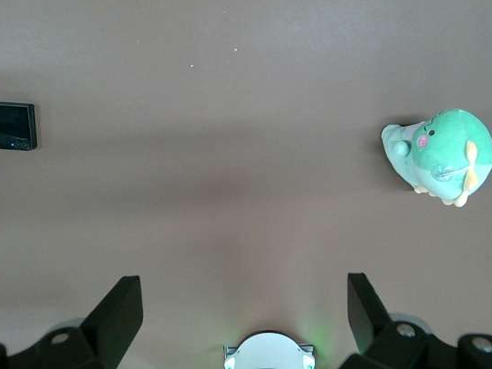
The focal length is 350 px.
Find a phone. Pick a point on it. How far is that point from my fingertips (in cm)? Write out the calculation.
Where the fingertips would meet: pixel (245, 280), depth ≈ 16.4 cm
Phone: pixel (14, 127), depth ≈ 61.2 cm
Forward = object depth - fingertip depth = 61.2 - 16.4 = 44.8 cm
Right of the fingertips ≈ -43.8 cm
Down from the fingertips ≈ -10.6 cm
Straight-line distance = sqrt(forward^2 + right^2 + down^2) = sqrt(44.8^2 + (-43.8)^2 + (-10.6)^2) = 63.5 cm
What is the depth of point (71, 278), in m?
0.704
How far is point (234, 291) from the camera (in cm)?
70.3
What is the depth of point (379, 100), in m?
0.605
